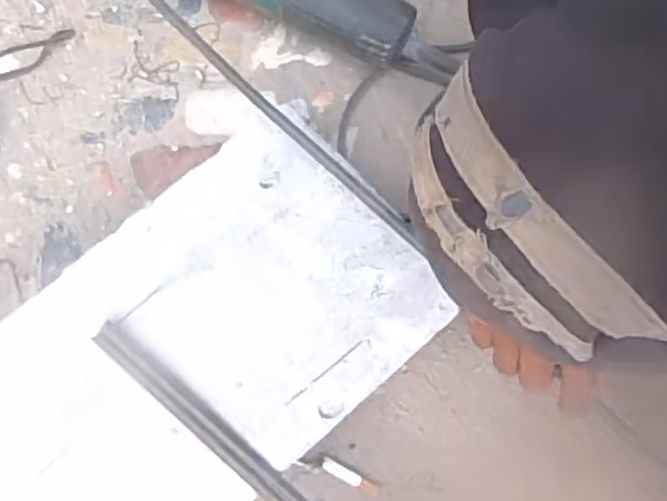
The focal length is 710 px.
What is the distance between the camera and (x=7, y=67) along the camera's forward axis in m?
0.610

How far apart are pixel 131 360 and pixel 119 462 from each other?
0.066m

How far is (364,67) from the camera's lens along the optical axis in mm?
615

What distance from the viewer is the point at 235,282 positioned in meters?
0.489

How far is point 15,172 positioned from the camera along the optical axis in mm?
597

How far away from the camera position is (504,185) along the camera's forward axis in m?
0.220

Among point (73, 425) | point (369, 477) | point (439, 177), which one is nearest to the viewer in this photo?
point (439, 177)

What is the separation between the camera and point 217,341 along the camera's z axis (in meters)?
0.480

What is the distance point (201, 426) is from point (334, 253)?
144 millimetres

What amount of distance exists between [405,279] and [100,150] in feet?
0.967

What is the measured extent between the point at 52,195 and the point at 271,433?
0.287 metres

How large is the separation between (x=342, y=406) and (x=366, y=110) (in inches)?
10.39

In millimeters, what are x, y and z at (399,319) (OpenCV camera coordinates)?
(44, 46, 482)

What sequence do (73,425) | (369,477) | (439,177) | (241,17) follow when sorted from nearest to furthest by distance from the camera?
(439,177), (73,425), (369,477), (241,17)

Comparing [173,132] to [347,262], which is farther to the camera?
[173,132]

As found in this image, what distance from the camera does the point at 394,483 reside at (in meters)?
0.565

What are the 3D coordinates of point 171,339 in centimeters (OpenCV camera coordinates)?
(-10.8, 5.9, 47.5)

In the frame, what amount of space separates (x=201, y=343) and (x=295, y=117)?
0.177 metres

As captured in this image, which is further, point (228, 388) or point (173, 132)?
point (173, 132)

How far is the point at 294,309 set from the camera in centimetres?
48.7

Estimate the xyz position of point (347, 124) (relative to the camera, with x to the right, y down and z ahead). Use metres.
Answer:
(0.012, -0.110, 0.613)

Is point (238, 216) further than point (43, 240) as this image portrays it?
No

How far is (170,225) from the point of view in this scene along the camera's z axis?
490mm
